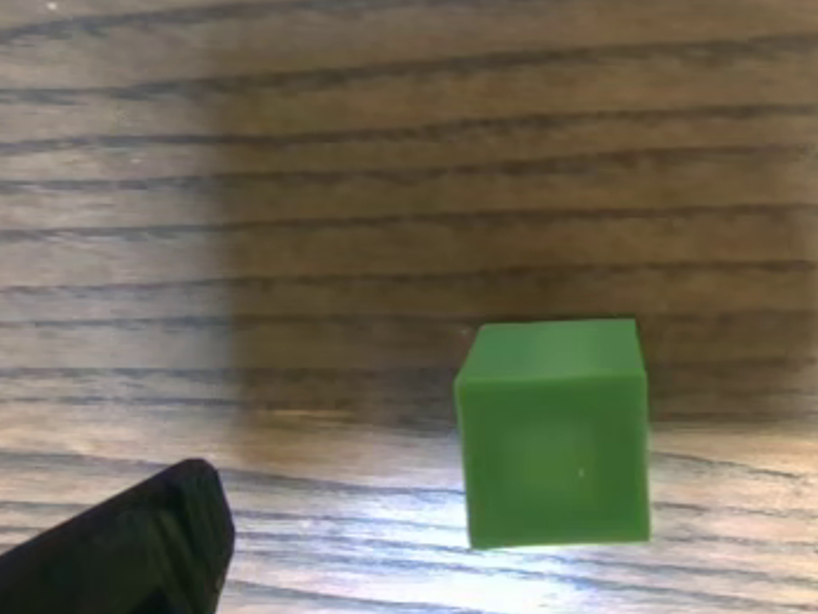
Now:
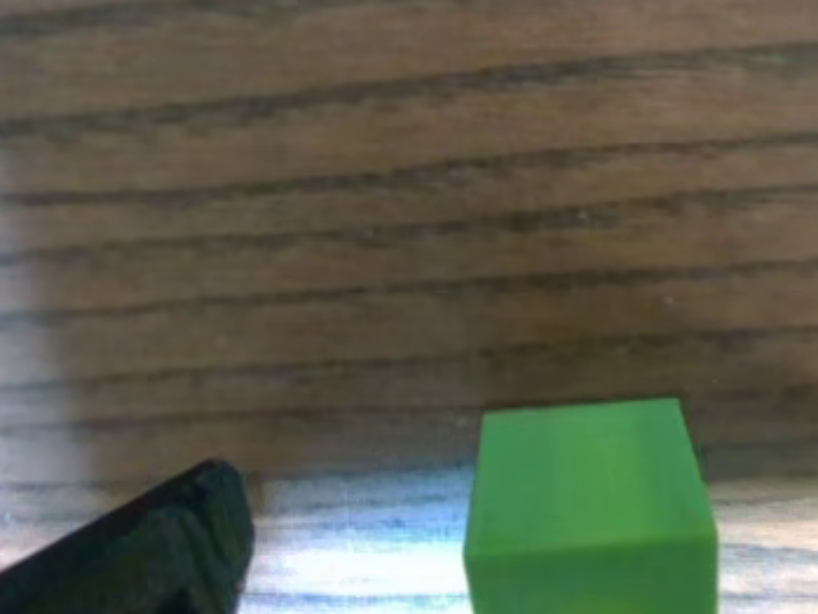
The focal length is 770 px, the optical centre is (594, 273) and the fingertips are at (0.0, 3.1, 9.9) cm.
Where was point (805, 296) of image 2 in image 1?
[730, 237]
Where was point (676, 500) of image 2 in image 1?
[613, 360]
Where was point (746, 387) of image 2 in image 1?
[687, 313]
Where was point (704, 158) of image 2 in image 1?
[650, 124]
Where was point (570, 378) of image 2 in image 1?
[549, 299]
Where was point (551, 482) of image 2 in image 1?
[523, 352]
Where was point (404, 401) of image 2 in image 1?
[420, 312]
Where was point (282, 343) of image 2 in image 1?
[331, 259]
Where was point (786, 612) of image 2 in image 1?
[728, 525]
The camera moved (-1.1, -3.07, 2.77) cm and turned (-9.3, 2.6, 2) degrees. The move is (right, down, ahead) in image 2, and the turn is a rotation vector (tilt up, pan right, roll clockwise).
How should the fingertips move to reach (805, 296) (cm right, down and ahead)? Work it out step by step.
In image 1: (730, 237)
Lens distortion: small
Corrected for the turn = (730, 237) rotated by (9.3, -2.6, -2) degrees = (693, 106)
Disparity in y = 106 − 296 = -190 px
Pixels from centre = 106 − 273 = -167 px
Depth = (focal length × move down − pixels from centre × move ahead) ÷ disparity = (770 × (-3.07) − (-167) × 2.77) ÷ (-190) = (-2363.9 − (-462.59)) ÷ (-190) = -1901.31 ÷ (-190) = 10.0 cm
Right of the camera = (x − centre x) × depth ÷ focal length = (805 − 594) × 10.0 ÷ 770 = 2.7 cm
Down from the camera = (y − centre y) × depth ÷ focal length = (296 − 273) × 10.0 ÷ 770 = 0.3 cm
Offset = (right, down, depth) − fingertips = (2.7, 0.3, 10.0) − (0.0, 3.1, 9.9) = (2.7, -2.8, 0.1) cm
Is that point where the fingertips would close? no
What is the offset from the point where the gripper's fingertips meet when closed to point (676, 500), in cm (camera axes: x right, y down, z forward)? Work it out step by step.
In image 1: (613, 360)
Lens distortion: small
Corrected for the turn = (613, 360) rotated by (9.3, -2.6, -2) degrees = (579, 235)
Disparity in y = 235 − 500 = -265 px
Pixels from centre = 235 − 273 = -38 px
Depth = (focal length × move down − pixels from centre × move ahead) ÷ disparity = (770 × (-3.07) − (-38) × 2.77) ÷ (-265) = (-2363.9 − (-105.26)) ÷ (-265) = -2258.64 ÷ (-265) = 8.5 cm
Right of the camera = (x − centre x) × depth ÷ focal length = (676 − 594) × 8.5 ÷ 770 = 0.9 cm
Down from the camera = (y − centre y) × depth ÷ focal length = (500 − 273) × 8.5 ÷ 770 = 2.5 cm
Offset = (right, down, depth) − fingertips = (0.9, 2.5, 8.5) − (0.0, 3.1, 9.9) = (0.9, -0.6, -1.4) cm
Is that point where the fingertips would close? maybe
